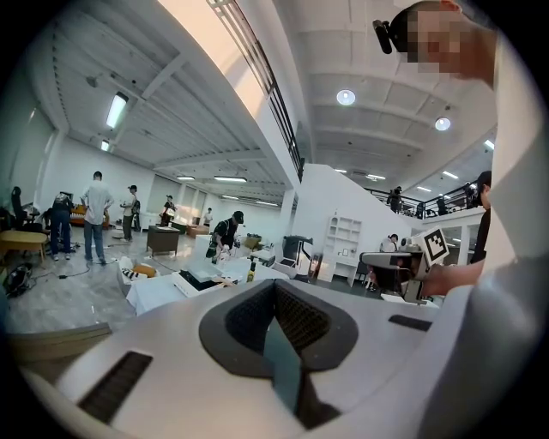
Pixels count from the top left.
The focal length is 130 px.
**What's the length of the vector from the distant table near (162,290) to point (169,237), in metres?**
They're about 3.405 metres apart.

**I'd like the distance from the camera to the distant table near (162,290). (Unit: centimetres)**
Its depth is about 54.0 centimetres.

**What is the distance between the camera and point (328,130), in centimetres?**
It's about 518.0 centimetres away.

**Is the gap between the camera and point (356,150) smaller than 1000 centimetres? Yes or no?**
yes

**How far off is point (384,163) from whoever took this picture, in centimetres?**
The depth is 576.9 centimetres.

